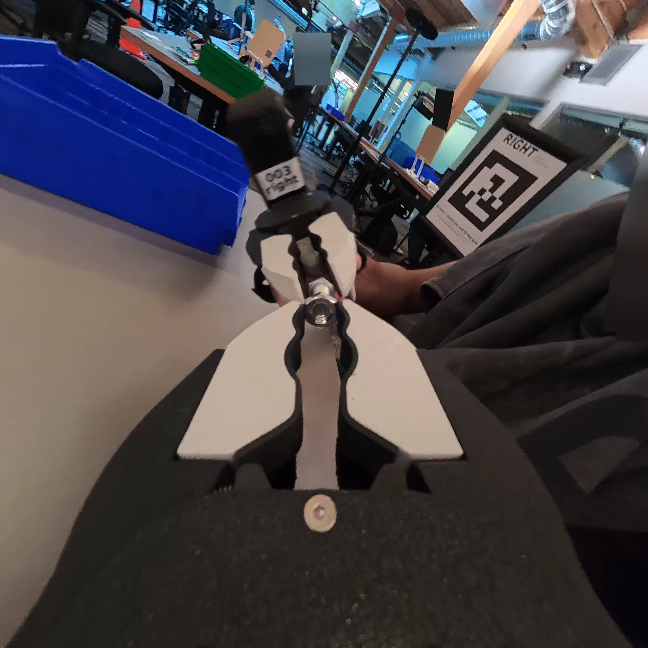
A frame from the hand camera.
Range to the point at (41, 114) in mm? The camera is 266 millimeters from the point at (41, 114).
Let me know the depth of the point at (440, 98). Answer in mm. Around 1990 millimeters.
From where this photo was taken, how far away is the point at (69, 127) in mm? It's 275 millimeters away.
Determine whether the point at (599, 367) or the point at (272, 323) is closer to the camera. It looks like the point at (272, 323) is nearer.
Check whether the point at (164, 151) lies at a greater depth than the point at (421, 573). yes
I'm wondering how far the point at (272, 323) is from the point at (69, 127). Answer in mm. Looks like 352 millimeters.
